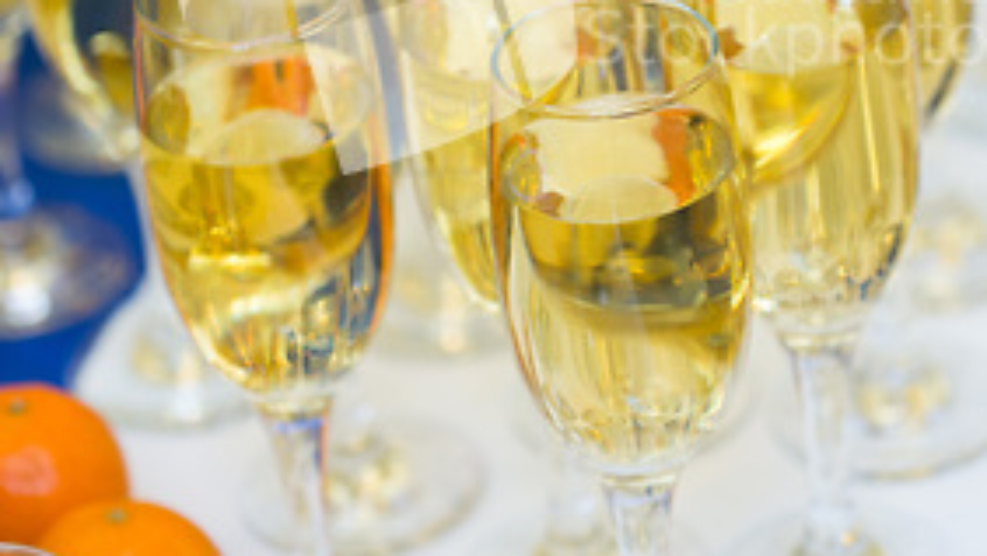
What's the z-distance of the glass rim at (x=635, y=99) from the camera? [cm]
100.5

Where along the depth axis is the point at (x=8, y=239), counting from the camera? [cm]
131.0

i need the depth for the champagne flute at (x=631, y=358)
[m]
0.966

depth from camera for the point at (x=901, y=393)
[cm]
117.1

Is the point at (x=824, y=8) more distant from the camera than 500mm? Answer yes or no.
Yes.

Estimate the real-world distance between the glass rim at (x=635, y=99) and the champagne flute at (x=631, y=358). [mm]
70

